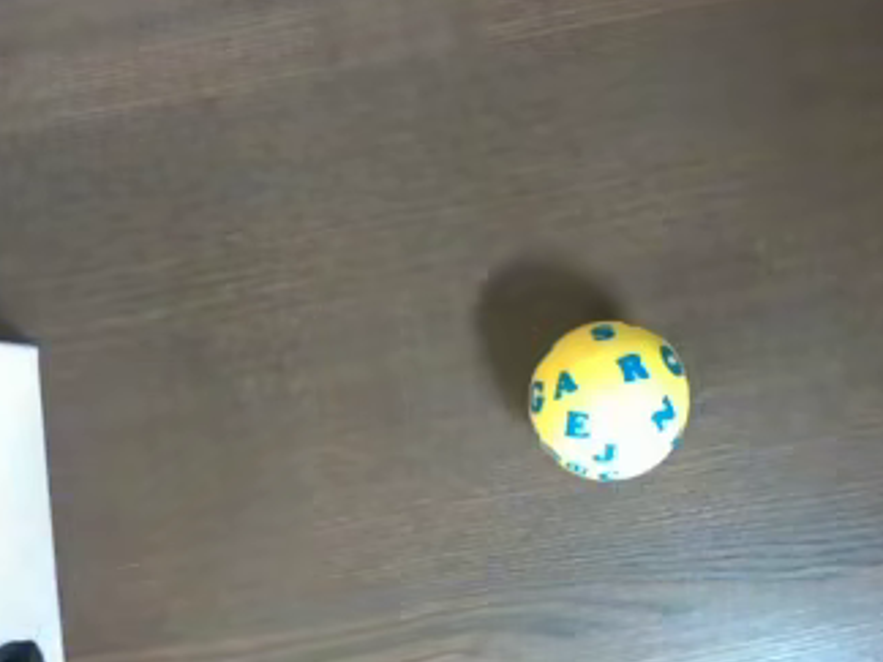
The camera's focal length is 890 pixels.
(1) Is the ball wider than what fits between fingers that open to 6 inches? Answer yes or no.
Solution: No.
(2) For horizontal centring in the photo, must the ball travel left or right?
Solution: Left.
